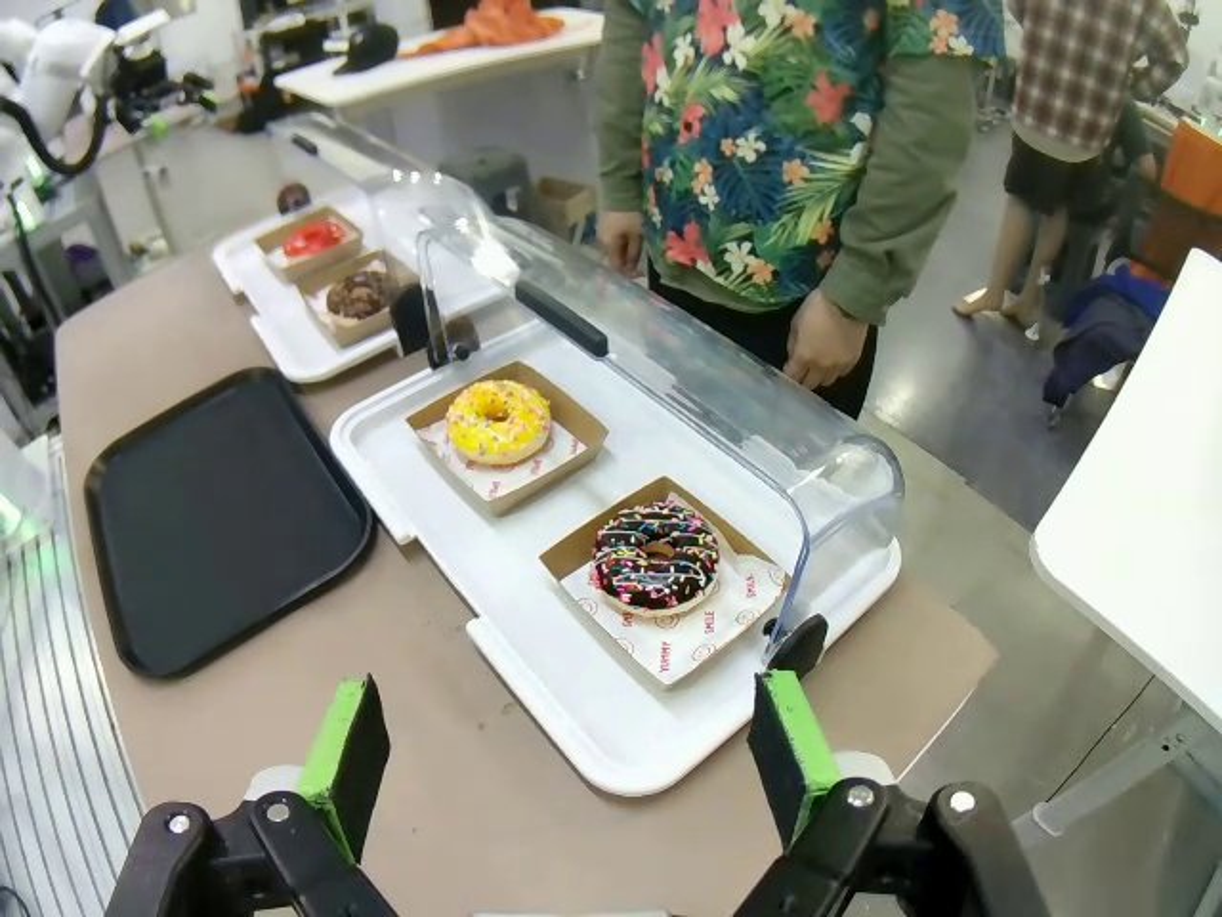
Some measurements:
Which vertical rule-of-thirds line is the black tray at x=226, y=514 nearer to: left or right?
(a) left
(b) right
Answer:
a
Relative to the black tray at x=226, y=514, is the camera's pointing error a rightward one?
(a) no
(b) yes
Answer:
b
